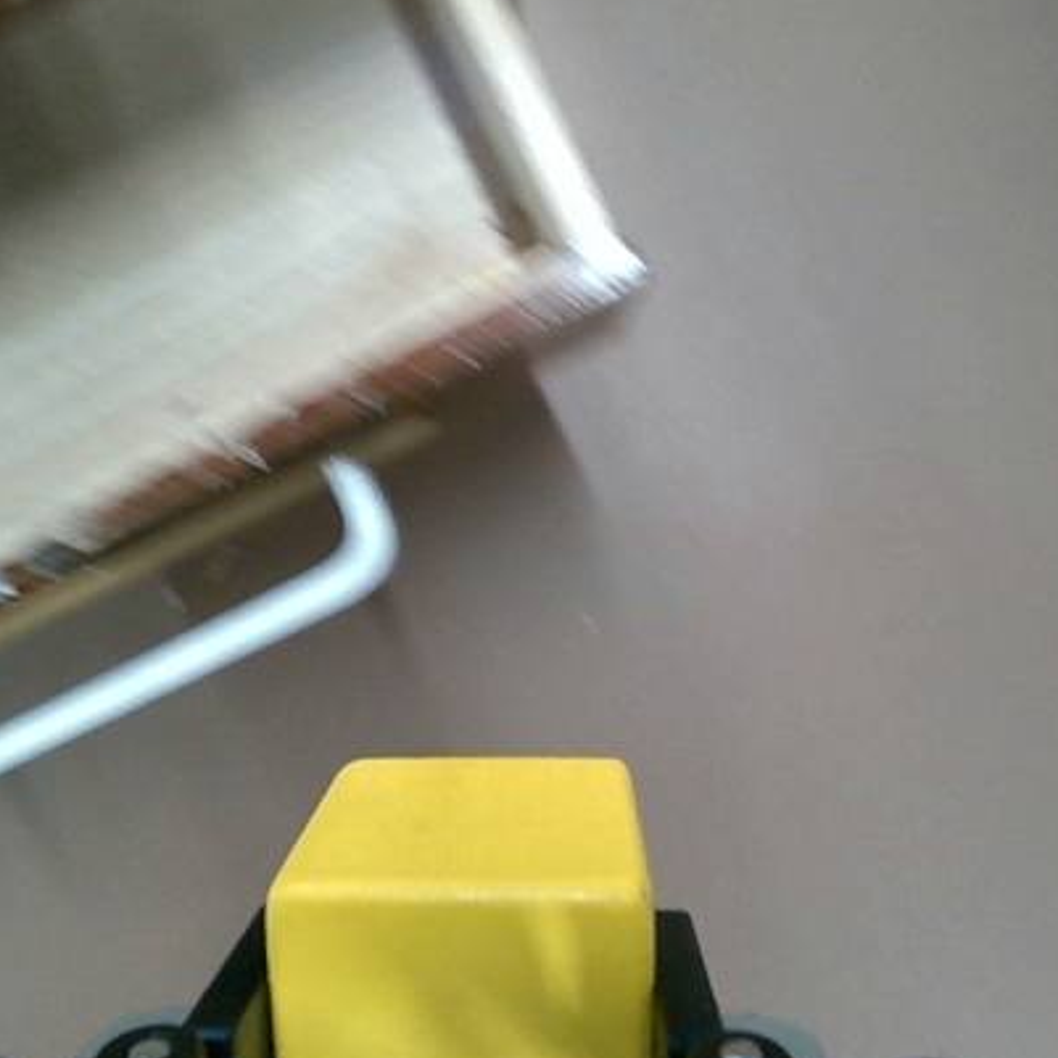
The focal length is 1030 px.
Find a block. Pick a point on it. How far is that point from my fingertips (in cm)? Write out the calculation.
Where the fingertips would meet: pixel (480, 966), depth ≈ 16.4 cm
Block: pixel (463, 901), depth ≈ 12.8 cm
Ahead = object depth - fingertip depth = 12.8 - 16.4 = -3.6 cm
Right of the fingertips ≈ 0.0 cm
Down from the fingertips ≈ -2.1 cm
Distance = sqrt(ahead^2 + right^2 + down^2) = sqrt((-3.6)^2 + 0.0^2 + (-2.1)^2) = 4.2 cm
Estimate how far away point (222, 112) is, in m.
0.285
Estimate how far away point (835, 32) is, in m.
0.404
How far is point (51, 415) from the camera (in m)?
0.287
